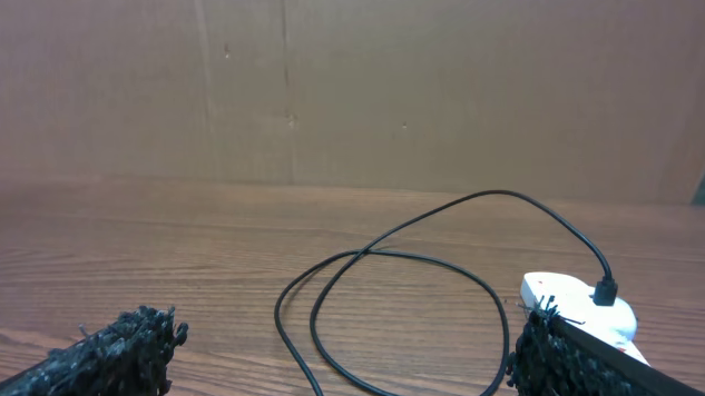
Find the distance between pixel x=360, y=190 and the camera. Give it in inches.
24.9in
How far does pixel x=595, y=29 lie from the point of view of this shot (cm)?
51.0cm
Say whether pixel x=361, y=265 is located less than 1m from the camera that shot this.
yes
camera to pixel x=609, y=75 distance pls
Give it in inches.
20.9in
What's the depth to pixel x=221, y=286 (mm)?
399mm
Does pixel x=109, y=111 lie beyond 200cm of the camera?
no
